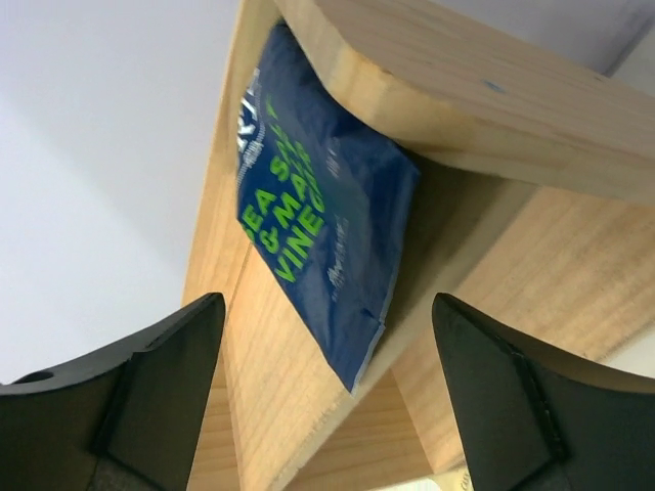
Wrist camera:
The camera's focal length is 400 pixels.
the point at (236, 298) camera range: 41 centimetres
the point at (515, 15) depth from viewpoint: 45 centimetres
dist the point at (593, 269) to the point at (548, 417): 28 centimetres
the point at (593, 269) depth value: 30 centimetres
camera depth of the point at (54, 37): 34 centimetres
